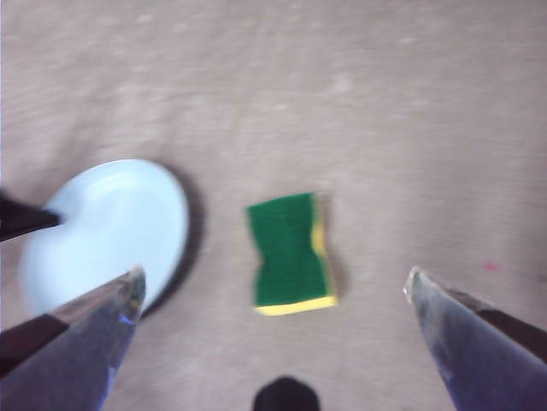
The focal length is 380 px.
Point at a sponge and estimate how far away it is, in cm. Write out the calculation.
Position in the image: (295, 282)
Edge pixels: (277, 199), (297, 312)
Size in pixels = √((297 - 277)² + (312 - 199)²) = 115 px
Actual size ≈ 10.7 cm
Depth = focal length · actual size / size in pixels = 380 · 10.7 / 115 = 35.4 cm
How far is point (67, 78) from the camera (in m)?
0.616
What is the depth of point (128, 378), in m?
0.370
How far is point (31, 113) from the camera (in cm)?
60.4
